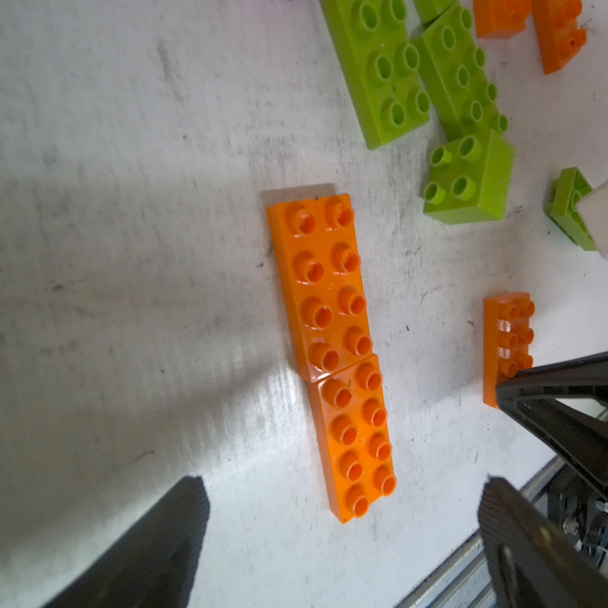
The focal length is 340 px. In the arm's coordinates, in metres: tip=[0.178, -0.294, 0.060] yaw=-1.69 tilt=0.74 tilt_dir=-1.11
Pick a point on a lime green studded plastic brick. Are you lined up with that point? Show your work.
Lime green studded plastic brick: at (378, 54)
Spot straight below the gripper: (272, 433)
Gap right in the picture ≈ 0.036 m
Gap up in the picture ≈ 0.133 m
Picture right, in the arm's axes = (cos(yaw), sin(yaw)) = (cos(-1.69), sin(-1.69)) = (-0.119, -0.993)
Picture up, in the arm's axes = (-sin(yaw), cos(yaw)) = (0.993, -0.119)
Move = gap right * picture right + gap up * picture up = 0.036 * (-0.119, -0.993) + 0.133 * (0.993, -0.119) = (0.128, -0.052) m
Goal = tip + move = (0.178, -0.294) + (0.128, -0.052) = (0.306, -0.346) m
Distance to move = sqrt(0.128^2 + (-0.052)^2) = 0.138 m
Lined up (within 0.02 m)? 0.138 >= 0.02, so no
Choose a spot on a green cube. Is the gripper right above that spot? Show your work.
Green cube: at (571, 187)
Spot straight below the gripper: (272, 433)
Gap right in the picture ≈ 0.202 m
Gap up in the picture ≈ 0.108 m
Picture right, in the arm's axes = (cos(yaw), sin(yaw)) = (cos(-1.69), sin(-1.69)) = (-0.119, -0.993)
Picture up, in the arm's axes = (-sin(yaw), cos(yaw)) = (0.993, -0.119)
Move = gap right * picture right + gap up * picture up = 0.202 * (-0.119, -0.993) + 0.108 * (0.993, -0.119) = (0.083, -0.213) m
Goal = tip + move = (0.178, -0.294) + (0.083, -0.213) = (0.261, -0.507) m
Distance to move = sqrt(0.083^2 + (-0.213)^2) = 0.229 m
Lined up (within 0.02 m)? 0.229 >= 0.02, so no
